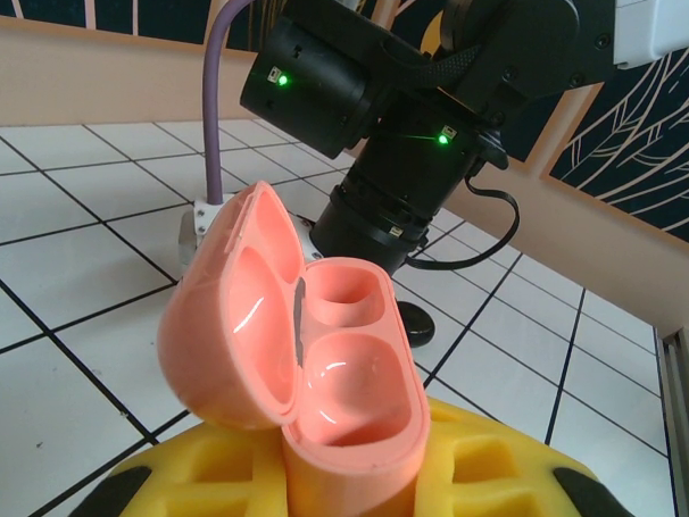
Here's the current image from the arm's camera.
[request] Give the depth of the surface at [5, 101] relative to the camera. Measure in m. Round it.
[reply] 0.46 meters
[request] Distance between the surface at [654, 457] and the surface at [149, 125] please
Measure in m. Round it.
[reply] 0.68 meters
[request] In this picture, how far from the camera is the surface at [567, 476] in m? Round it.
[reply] 0.06 meters
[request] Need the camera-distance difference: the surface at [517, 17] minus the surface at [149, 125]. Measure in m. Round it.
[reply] -0.43 meters
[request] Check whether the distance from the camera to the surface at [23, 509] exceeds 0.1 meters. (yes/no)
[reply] yes
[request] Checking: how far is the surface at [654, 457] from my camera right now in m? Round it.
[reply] 0.39 meters
